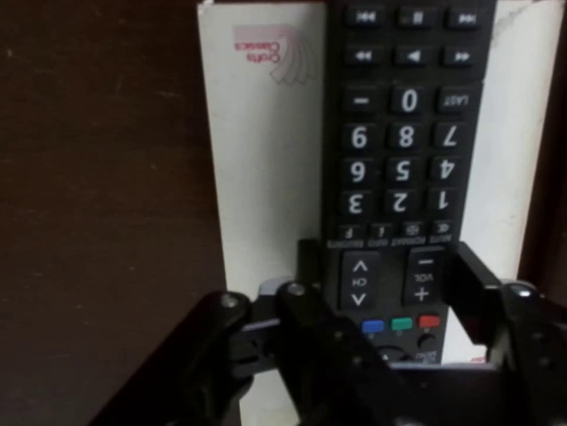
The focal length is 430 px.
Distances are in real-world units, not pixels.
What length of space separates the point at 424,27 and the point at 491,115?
0.183ft

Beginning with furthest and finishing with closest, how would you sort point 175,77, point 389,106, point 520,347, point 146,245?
1. point 146,245
2. point 175,77
3. point 389,106
4. point 520,347

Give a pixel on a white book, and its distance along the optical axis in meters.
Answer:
(267,154), 0.153 meters

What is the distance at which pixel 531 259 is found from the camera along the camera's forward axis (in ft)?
0.60

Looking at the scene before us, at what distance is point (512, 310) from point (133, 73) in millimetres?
134

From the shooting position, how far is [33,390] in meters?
0.18

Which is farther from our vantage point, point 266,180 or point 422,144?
point 266,180

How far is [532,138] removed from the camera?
162 millimetres

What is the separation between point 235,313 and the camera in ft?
0.37

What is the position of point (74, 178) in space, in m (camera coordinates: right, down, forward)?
(-0.073, -0.012, 0.155)

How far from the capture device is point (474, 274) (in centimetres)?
13.6

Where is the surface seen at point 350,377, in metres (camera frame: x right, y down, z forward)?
(0.013, 0.031, 0.082)

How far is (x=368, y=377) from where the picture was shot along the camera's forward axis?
82 millimetres

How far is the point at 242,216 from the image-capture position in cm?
16.0

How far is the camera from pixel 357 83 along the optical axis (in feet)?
0.41

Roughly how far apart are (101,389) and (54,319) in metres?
0.04

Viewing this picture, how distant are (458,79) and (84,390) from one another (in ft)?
0.62

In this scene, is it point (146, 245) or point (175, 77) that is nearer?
point (175, 77)
